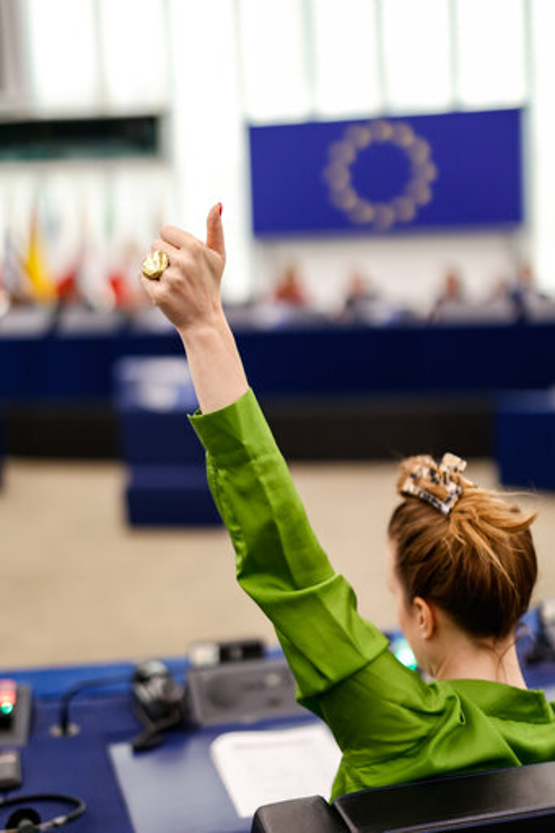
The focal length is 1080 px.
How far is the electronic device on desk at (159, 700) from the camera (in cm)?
235.5
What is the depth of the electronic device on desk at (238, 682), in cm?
247.7
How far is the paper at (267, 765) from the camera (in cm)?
217.4
